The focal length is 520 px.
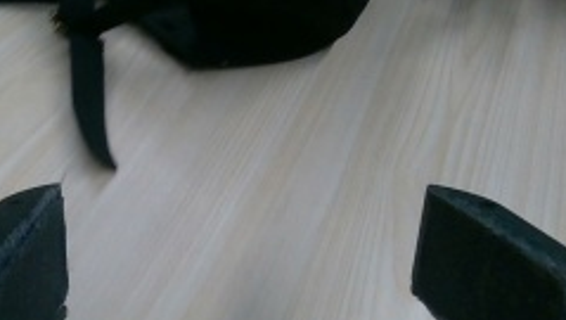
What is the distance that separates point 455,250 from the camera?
94 millimetres

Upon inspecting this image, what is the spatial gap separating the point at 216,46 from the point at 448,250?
0.584 feet

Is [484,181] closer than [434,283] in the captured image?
No

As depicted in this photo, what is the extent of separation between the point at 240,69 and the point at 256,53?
0.45 inches

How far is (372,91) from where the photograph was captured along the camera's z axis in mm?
268

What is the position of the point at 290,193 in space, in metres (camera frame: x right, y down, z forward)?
(0.002, 0.014, 0.215)

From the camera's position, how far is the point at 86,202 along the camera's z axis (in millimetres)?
190

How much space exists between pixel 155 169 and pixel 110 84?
55 millimetres

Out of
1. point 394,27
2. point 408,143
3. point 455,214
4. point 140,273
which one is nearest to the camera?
point 455,214

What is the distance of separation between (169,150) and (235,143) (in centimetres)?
3.0

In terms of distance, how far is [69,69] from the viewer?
234 millimetres

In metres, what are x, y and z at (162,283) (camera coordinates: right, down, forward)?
(-0.043, 0.044, 0.176)

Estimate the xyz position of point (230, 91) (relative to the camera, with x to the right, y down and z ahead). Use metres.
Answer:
(-0.026, -0.033, 0.247)

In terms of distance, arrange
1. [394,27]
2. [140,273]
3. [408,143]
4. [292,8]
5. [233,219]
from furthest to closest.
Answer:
1. [394,27]
2. [408,143]
3. [292,8]
4. [233,219]
5. [140,273]

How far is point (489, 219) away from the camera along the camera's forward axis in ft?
0.294

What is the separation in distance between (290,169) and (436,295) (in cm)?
12.8

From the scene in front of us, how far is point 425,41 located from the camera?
305 millimetres

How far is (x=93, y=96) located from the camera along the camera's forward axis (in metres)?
0.219

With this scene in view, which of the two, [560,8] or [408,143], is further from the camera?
[560,8]

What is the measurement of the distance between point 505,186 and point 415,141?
0.139 feet

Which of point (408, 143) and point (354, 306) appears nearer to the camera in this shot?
point (354, 306)

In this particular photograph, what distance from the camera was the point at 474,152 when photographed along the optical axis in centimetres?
25.4

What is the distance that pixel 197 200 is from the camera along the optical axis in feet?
0.664
